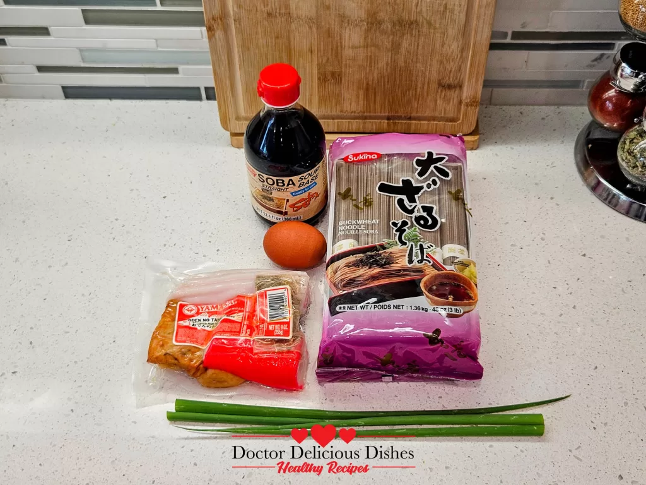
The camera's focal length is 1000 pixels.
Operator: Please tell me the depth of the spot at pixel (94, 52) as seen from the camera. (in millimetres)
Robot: About 1056 mm
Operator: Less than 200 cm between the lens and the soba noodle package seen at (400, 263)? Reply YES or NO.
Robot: YES
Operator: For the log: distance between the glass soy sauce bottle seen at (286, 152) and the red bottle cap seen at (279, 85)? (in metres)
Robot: About 0.066 m
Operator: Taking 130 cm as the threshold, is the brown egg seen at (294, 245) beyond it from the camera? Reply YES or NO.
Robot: NO
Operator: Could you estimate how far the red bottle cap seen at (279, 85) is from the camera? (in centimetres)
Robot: About 85.3 cm
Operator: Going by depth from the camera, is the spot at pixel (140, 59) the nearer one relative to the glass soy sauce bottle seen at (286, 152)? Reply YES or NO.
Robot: NO
